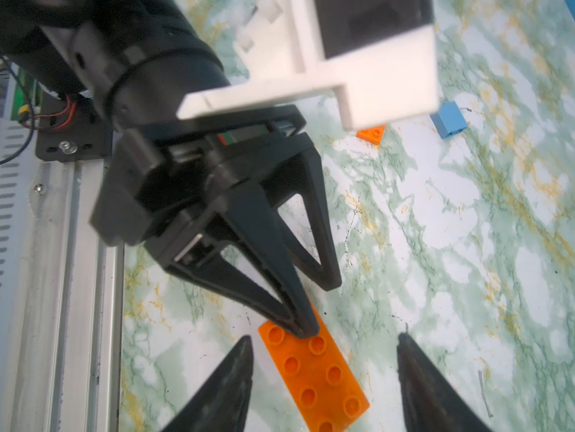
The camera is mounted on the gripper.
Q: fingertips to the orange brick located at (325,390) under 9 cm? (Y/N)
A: Y
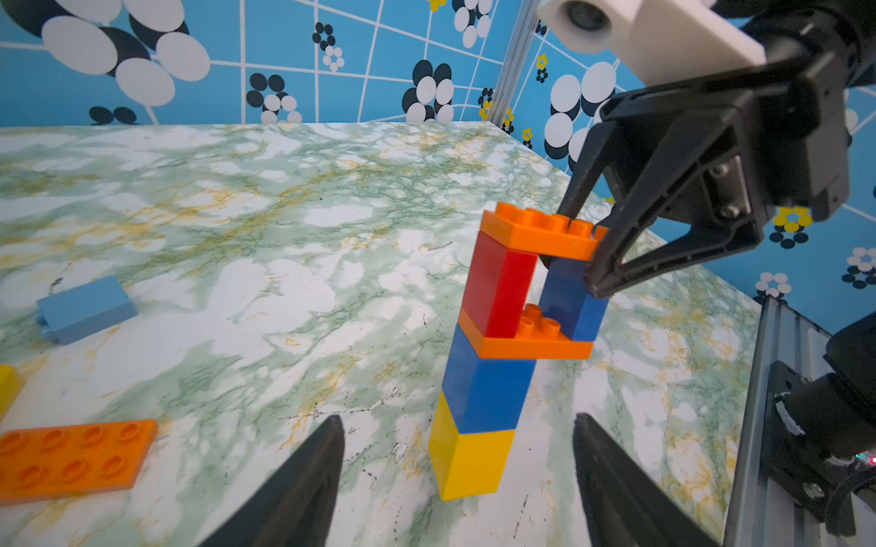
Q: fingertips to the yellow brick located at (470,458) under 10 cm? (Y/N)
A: Y
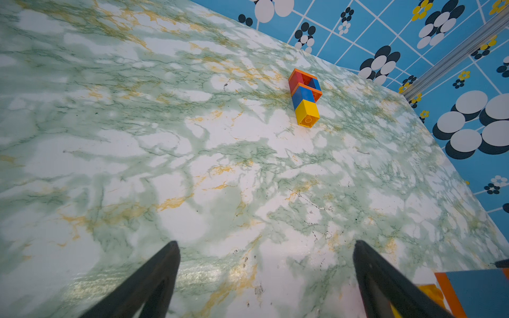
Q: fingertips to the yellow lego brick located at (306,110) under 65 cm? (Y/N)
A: Y
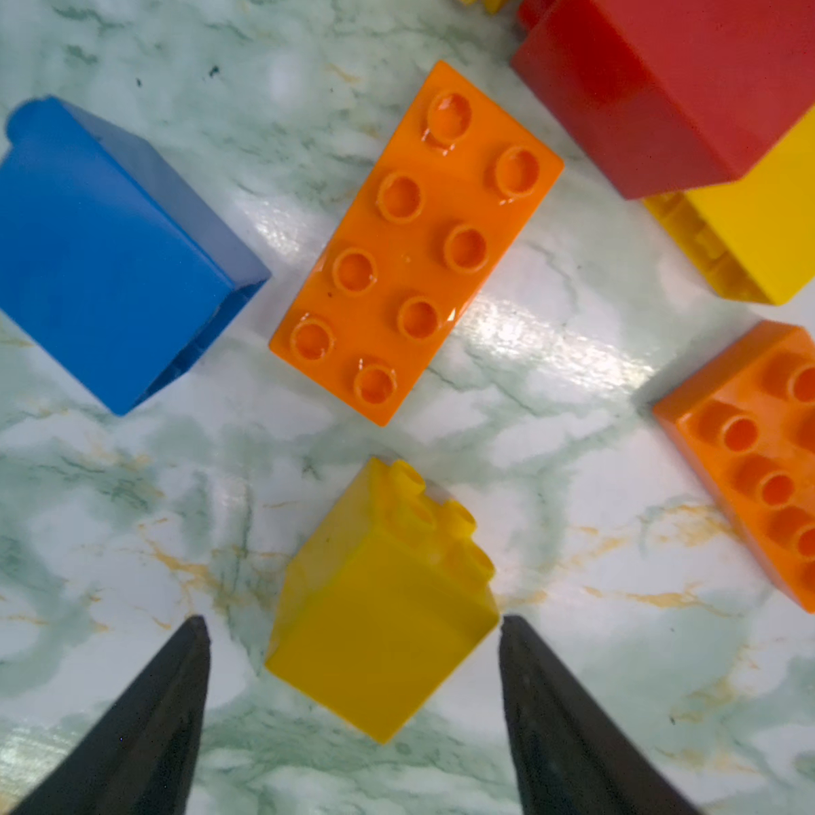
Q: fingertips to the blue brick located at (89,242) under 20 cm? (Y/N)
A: Y
